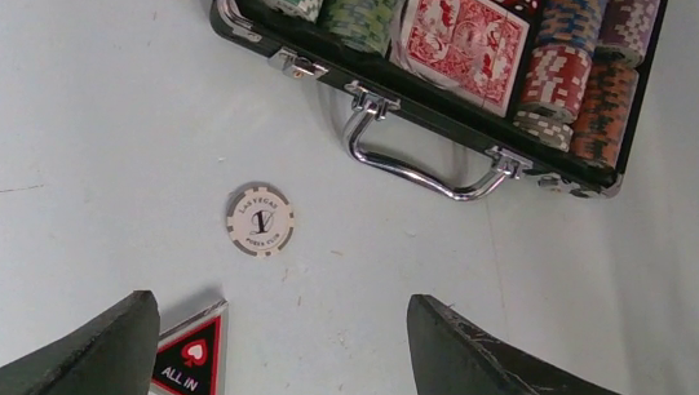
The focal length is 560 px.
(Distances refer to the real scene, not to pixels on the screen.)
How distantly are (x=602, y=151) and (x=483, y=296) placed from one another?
0.12 meters

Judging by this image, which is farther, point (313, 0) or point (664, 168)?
point (664, 168)

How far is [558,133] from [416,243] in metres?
0.11

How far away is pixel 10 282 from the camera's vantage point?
255 mm

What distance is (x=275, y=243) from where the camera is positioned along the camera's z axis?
0.32 m

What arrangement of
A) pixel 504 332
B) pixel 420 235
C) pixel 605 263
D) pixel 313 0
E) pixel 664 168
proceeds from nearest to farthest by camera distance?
pixel 313 0
pixel 420 235
pixel 504 332
pixel 605 263
pixel 664 168

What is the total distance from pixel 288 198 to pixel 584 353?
27.2 centimetres

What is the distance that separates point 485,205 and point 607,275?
0.439 feet

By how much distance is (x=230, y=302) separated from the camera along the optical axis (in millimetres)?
308

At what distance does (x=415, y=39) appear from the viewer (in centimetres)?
33.3

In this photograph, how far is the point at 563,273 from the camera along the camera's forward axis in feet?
1.42

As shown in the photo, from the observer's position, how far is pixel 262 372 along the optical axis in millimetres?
316

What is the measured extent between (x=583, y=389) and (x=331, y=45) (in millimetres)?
239

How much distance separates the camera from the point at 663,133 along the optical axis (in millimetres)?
484

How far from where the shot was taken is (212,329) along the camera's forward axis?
296 millimetres

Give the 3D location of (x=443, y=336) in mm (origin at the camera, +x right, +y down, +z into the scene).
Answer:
(20, 29, 118)

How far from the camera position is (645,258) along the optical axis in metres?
0.47

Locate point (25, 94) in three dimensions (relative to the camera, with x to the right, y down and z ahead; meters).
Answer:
(-0.160, -0.051, 0.261)

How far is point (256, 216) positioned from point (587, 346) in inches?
11.33

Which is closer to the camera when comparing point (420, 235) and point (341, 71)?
point (341, 71)

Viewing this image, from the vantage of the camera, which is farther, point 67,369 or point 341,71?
point 341,71

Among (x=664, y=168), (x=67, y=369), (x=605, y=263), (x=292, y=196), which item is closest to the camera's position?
(x=67, y=369)

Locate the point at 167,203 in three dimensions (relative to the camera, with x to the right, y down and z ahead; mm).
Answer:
(-99, 3, 293)
